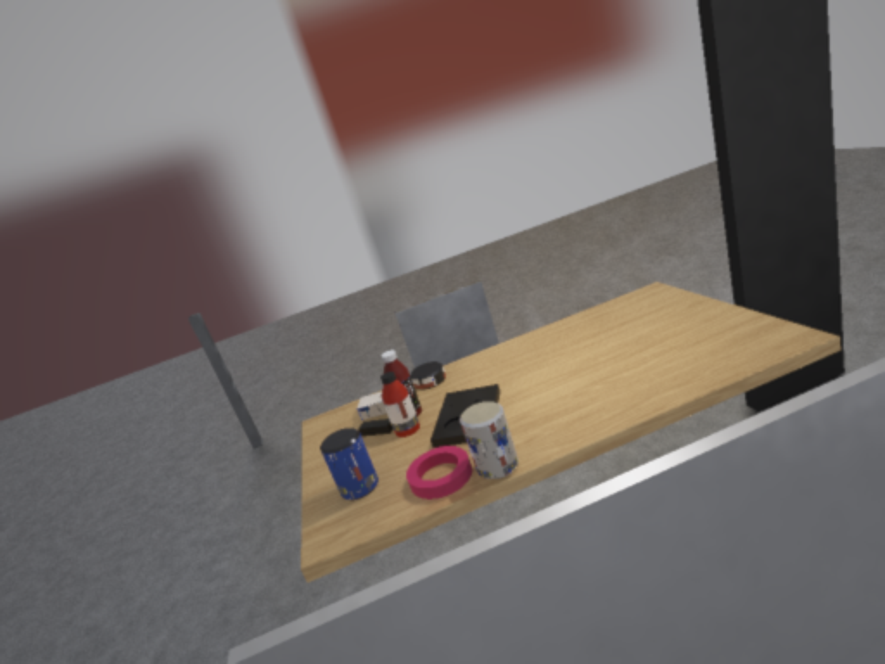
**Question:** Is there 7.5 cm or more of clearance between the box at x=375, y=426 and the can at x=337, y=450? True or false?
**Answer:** True.

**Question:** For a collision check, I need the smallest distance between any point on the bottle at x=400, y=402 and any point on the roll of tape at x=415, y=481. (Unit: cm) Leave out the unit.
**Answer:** 12.4

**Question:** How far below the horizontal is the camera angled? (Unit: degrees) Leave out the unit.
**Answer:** 20

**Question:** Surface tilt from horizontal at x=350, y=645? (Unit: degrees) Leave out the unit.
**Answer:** 90

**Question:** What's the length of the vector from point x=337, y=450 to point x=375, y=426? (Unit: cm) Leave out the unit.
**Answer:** 22.9

